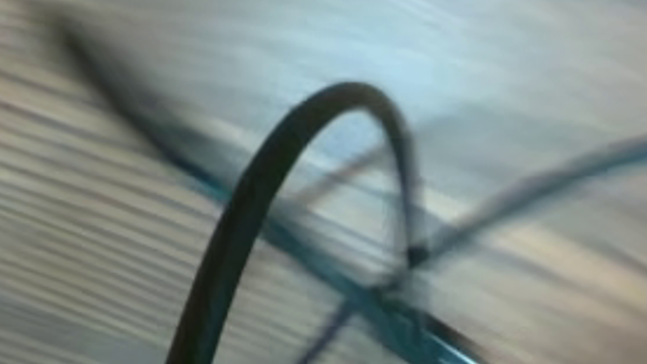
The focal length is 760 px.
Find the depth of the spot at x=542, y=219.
0.256 metres

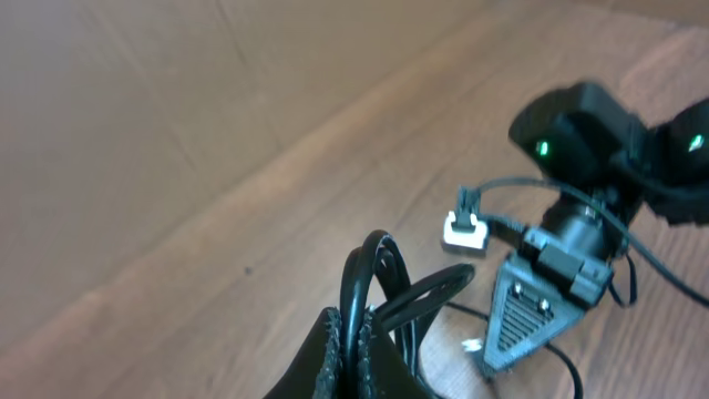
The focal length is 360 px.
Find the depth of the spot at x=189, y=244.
0.569 metres

